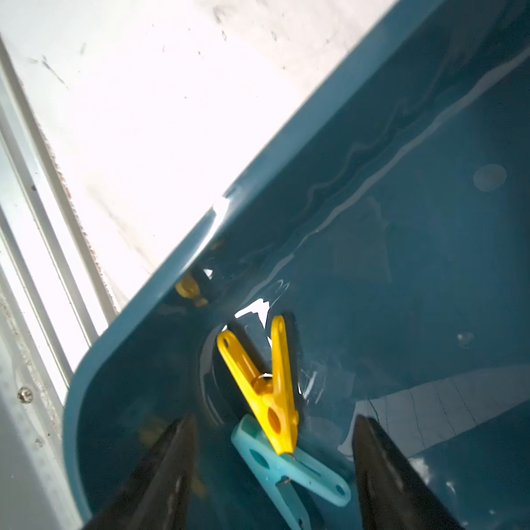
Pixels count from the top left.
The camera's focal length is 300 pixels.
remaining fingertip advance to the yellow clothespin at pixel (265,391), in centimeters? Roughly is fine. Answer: 3cm
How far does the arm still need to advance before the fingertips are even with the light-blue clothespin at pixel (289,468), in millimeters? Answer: 17mm
